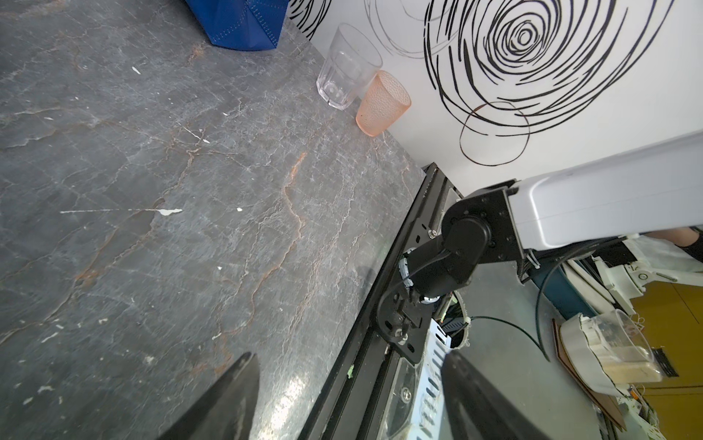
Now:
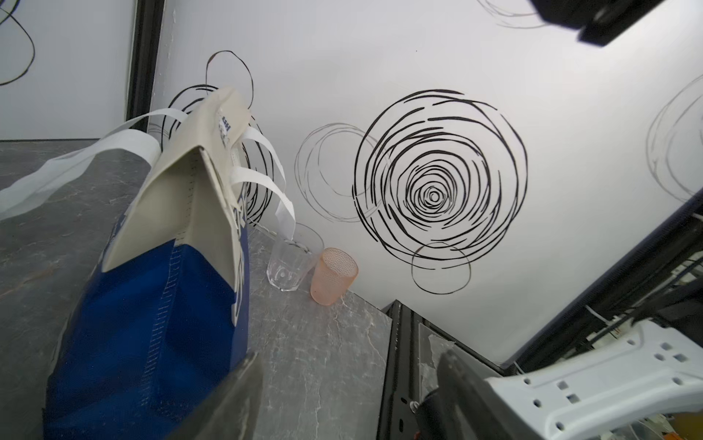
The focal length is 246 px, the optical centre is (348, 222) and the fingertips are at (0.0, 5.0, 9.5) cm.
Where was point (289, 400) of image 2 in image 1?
[329, 182]
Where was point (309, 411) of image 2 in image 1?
[343, 197]
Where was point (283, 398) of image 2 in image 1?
[324, 179]
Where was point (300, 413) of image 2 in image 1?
[337, 195]
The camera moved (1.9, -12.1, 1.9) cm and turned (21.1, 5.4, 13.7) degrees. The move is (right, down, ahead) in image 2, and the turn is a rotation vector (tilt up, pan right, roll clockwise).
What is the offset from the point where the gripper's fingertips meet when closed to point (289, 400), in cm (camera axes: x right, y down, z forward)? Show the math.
Match in image 1: (329, 182)
Lens distortion: small, but non-square pixels can throw off triangulation
Depth by eye ≈ 30.0 cm
Right of the camera ≈ -7.2 cm
Down from the camera ≈ 20.3 cm
Offset = (right, down, depth) - fingertips = (-7.2, 20.3, 30.0) - (0.0, 5.0, 9.5) = (-7.2, 15.3, 20.5) cm
Would closing now pinch that exact spot? no
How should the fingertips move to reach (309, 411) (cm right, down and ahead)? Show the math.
Match in image 1: (343, 197)
Lens distortion: small, but non-square pixels can throw off triangulation
Depth by eye ≈ 30.1 cm
Right of the camera ≈ -4.9 cm
Down from the camera ≈ 21.7 cm
Offset = (right, down, depth) - fingertips = (-4.9, 21.7, 30.1) - (0.0, 5.0, 9.5) = (-4.9, 16.7, 20.6) cm
Would closing now pinch that exact spot? no
